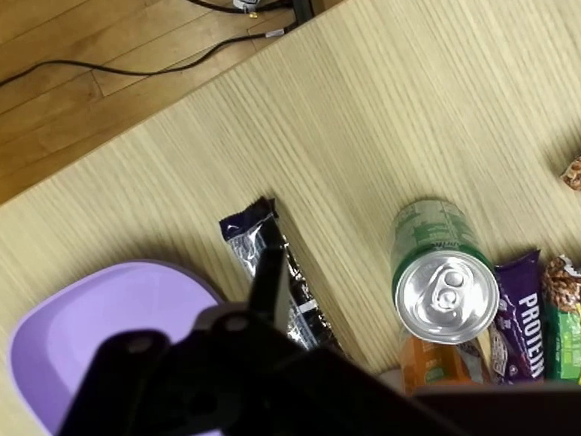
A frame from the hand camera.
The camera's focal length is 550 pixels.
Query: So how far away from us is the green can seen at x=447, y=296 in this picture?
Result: 28.4 cm
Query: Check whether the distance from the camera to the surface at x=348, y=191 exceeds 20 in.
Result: No
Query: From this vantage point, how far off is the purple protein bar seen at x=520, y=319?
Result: 36.2 cm
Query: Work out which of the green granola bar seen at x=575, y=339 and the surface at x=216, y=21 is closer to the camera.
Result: The green granola bar seen at x=575, y=339
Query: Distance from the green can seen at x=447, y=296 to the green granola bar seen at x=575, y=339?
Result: 14.2 cm
